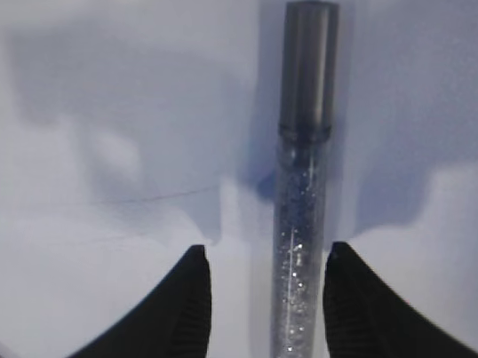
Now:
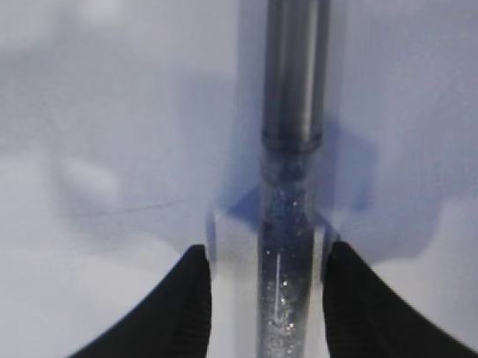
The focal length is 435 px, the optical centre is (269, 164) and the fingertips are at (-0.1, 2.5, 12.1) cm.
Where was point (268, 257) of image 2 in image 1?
[283, 238]
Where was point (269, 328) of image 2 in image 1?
[283, 305]
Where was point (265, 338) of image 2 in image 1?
[279, 316]
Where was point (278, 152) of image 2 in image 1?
[293, 142]
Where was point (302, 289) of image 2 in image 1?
[313, 268]
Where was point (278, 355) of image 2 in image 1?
[291, 332]
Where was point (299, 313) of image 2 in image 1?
[310, 292]
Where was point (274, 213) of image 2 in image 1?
[290, 197]
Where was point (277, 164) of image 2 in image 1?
[292, 153]
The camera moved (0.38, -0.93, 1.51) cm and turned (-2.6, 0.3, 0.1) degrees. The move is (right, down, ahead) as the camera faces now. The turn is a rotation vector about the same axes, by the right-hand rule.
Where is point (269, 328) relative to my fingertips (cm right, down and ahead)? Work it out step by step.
In image 1: (283, 305)
Lens distortion: small
Without the rotation = (283, 305) rotated by (2.6, -0.3, -0.1) degrees = (281, 283)
Parallax in y = 283 − 328 = -45 px
Pixels from centre = 283 − 164 = 119 px
Depth = (focal length × move down − pixels from centre × move ahead) ÷ parallax = (435 × (-0.93) − 119 × 1.51) ÷ (-45) = (-404.55 − 179.69) ÷ (-45) = -584.24 ÷ (-45) = 13.0 cm
Right of the camera = (x − centre x) × depth ÷ focal length = (269 − 269) × 13.0 ÷ 435 = 0.0 cm
Down from the camera = (y − centre y) × depth ÷ focal length = (328 − 164) × 13.0 ÷ 435 = 4.9 cm
Offset = (right, down, depth) − fingertips = (0.0, 4.9, 13.0) − (-0.1, 2.5, 12.1) = (0.1, 2.4, 0.9) cm
Between the fingers? no
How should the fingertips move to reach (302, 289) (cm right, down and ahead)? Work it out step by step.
In image 1: (313, 268)
Lens distortion: small
Without the rotation = (313, 268) rotated by (2.6, -0.3, -0.1) degrees = (310, 247)
Parallax in y = 247 − 289 = -42 px
Pixels from centre = 247 − 164 = 83 px
Depth = (focal length × move down − pixels from centre × move ahead) ÷ parallax = (435 × (-0.93) − 83 × 1.51) ÷ (-42) = (-404.55 − 125.33) ÷ (-42) = -529.88 ÷ (-42) = 12.6 cm
Right of the camera = (x − centre x) × depth ÷ focal length = (302 − 269) × 12.6 ÷ 435 = 1.0 cm
Down from the camera = (y − centre y) × depth ÷ focal length = (289 − 164) × 12.6 ÷ 435 = 3.6 cm
Offset = (right, down, depth) − fingertips = (1.0, 3.6, 12.6) − (-0.1, 2.5, 12.1) = (1.1, 1.1, 0.5) cm
Between the fingers? maybe
